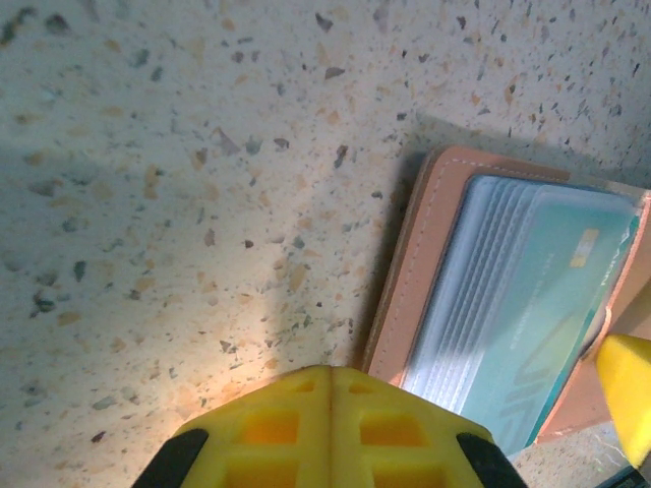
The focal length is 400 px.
Query: what depth is the open card holder at column 412, row 275 at
Use meters.
Result: 0.086
Query: The spot at column 574, row 104 further away than the spot at column 106, row 55?
Result: Yes
Query: Estimate the camera's range to the teal card at column 554, row 305. Use meters.
Result: 0.108
Query: Estimate the camera's range to the spot at column 140, row 273. Use meters.
Result: 0.062
Query: Give me the depth of the spot at column 530, row 150. Use meters.
Result: 0.103
